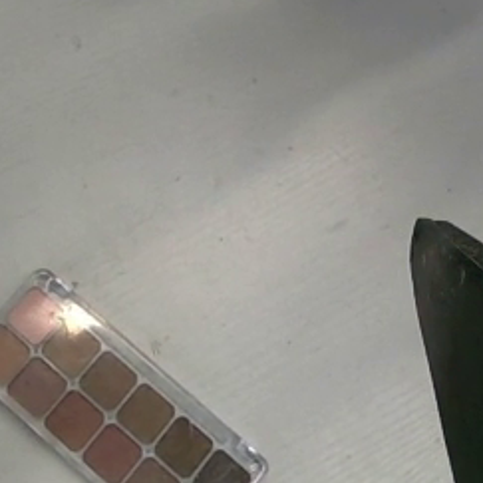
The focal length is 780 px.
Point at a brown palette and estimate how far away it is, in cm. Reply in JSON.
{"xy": [114, 416], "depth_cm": 32.6}
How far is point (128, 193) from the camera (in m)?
0.363
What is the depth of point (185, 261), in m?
0.356
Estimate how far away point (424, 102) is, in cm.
40.1
